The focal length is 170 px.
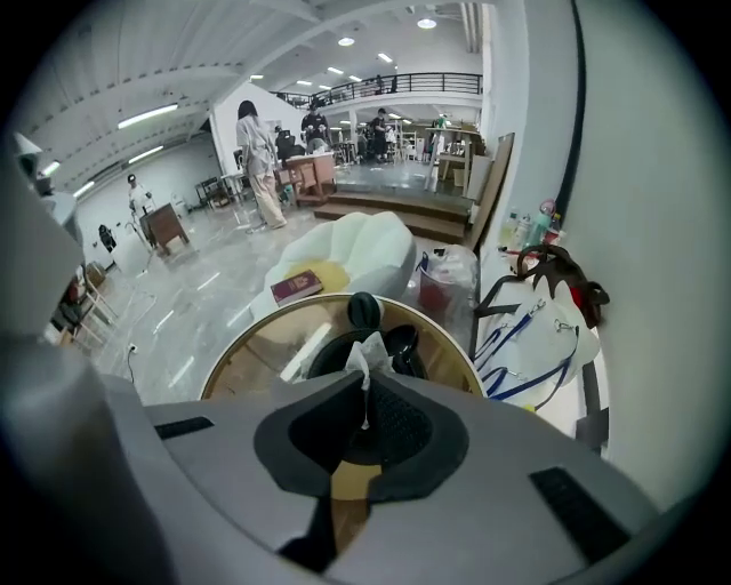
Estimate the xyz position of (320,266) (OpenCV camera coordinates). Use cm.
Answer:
(-27.3, -12.1, 97.6)

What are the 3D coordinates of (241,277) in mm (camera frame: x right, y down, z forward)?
(-1108, -93, 1328)

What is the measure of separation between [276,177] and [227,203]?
10.094 ft

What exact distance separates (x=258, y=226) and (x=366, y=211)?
1.511m

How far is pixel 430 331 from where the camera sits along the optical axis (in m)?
0.382

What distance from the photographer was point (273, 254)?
5.080ft

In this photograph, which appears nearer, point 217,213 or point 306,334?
point 306,334

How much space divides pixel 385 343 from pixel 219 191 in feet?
20.771

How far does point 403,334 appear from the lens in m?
0.157

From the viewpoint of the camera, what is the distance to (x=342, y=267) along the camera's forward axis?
965 mm

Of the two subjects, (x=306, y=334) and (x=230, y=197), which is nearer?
(x=306, y=334)

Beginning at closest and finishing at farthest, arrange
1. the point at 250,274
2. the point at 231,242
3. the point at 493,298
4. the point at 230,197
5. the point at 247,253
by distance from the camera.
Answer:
1. the point at 493,298
2. the point at 250,274
3. the point at 247,253
4. the point at 231,242
5. the point at 230,197

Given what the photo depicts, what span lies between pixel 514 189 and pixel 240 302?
1837 mm

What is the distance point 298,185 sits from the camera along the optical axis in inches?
96.03

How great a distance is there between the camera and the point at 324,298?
0.475m

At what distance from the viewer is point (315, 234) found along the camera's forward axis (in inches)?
42.17

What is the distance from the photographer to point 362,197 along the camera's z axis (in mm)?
2048

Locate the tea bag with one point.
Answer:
[369, 352]
